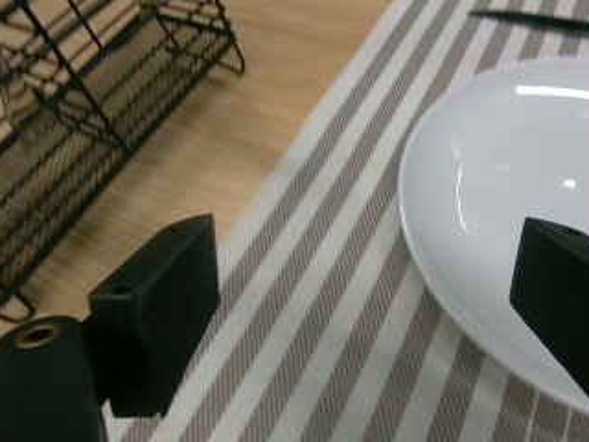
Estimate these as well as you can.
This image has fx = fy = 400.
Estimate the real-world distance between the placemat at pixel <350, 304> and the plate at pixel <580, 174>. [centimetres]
14.3 centimetres.
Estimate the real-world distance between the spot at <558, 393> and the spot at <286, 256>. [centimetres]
13.0 centimetres.
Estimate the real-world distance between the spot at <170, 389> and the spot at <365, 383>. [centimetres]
11.6 centimetres.
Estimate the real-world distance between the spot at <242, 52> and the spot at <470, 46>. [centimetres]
16.5 centimetres.
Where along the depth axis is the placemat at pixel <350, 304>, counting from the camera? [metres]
0.189 metres.
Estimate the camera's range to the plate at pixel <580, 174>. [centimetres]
20.2 centimetres.
